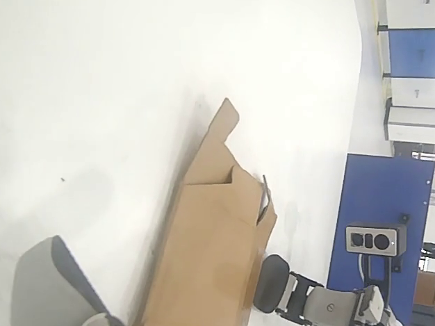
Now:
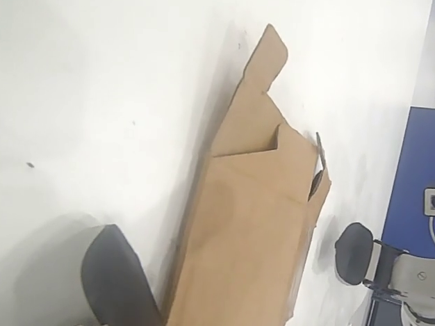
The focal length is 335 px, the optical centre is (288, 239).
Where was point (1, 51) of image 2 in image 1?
[57, 115]
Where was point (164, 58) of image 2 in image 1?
[152, 119]
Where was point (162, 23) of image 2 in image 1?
[151, 97]
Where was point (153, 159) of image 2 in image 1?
[142, 187]
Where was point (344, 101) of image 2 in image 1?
[286, 150]
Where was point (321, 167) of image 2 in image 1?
[267, 202]
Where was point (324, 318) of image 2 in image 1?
out of view
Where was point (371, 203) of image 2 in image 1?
[313, 241]
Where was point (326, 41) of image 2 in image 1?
[269, 104]
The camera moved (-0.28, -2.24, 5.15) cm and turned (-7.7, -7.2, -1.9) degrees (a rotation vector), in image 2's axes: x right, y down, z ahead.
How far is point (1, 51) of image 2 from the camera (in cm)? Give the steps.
Match in image 1: (57, 115)
Lens distortion: too large to triangulate
Depth ≈ 7.3 cm
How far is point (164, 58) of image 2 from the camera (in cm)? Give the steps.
Match in image 1: (152, 119)
Lens distortion: small
With the camera's turn undone = (152, 119) rotated by (7.7, 7.2, 1.9) degrees = (197, 68)
Shift in x = 197 − 164 = 33 px
Pixels from centre = 197 − 288 = -91 px
Depth = (focal length × move right − pixels from centre × move ahead) ÷ shift = (335 × (-0.28) − (-91) × 5.15) ÷ 33 = (-93.8 − (-468.65)) ÷ 33 = 374.85 ÷ 33 = 11.4 cm
